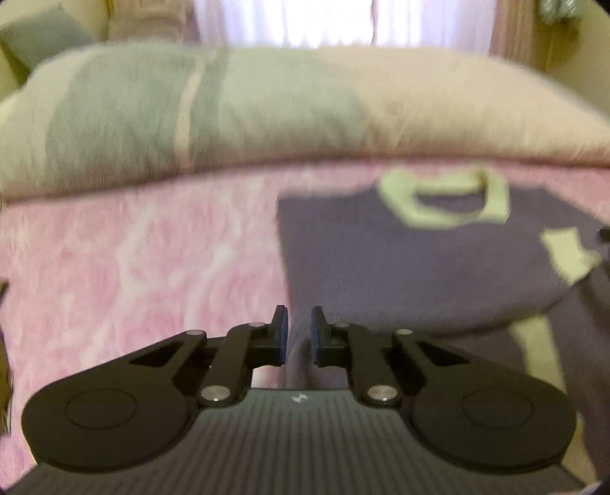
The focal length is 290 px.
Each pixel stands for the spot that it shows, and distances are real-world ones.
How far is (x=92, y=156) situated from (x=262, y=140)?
291 millimetres

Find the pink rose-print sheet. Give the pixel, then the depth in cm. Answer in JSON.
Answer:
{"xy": [133, 266], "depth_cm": 27.6}

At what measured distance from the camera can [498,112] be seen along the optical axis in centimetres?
37.8

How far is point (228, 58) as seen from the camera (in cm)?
47.5

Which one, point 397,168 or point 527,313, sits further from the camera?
point 397,168

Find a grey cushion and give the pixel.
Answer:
(34, 34)

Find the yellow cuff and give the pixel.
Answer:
(568, 255)

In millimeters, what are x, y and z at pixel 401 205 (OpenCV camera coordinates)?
(121, -41, 321)

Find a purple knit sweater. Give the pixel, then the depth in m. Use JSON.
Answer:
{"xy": [419, 266], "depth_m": 0.254}

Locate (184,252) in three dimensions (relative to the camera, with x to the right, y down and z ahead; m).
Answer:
(-0.125, 0.014, 0.287)

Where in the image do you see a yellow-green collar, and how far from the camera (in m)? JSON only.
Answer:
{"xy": [446, 201], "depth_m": 0.323}

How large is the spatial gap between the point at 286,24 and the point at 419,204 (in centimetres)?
139.0

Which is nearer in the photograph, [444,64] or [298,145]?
[298,145]

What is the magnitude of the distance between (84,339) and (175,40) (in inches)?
55.22

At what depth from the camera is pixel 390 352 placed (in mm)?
88

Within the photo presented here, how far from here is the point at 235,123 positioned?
363 millimetres

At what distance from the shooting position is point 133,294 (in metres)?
0.25

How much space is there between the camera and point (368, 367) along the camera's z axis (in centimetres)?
7.2

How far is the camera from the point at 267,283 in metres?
0.25

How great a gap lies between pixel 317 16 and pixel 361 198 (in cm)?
138.5

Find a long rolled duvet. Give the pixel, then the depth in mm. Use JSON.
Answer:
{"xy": [266, 106], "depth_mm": 364}

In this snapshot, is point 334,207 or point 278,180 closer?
point 334,207

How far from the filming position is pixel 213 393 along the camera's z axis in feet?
0.19
